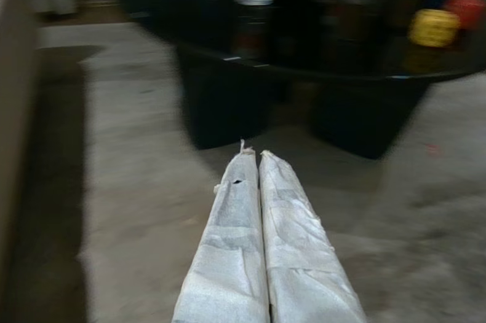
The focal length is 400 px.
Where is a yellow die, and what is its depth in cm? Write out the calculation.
Location: (435, 23)
Opposite edges: (411, 24), (457, 32)
Size in the image = √((457 - 411)² + (32 - 24)²) = 47 px
Actual size ≈ 7.9 cm
Distance from the camera = focal length · actual size / size in the image = 400 · 7.9 / 47 = 67.2 cm
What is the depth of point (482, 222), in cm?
99.7
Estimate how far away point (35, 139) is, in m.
1.172
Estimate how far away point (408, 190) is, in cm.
107.1
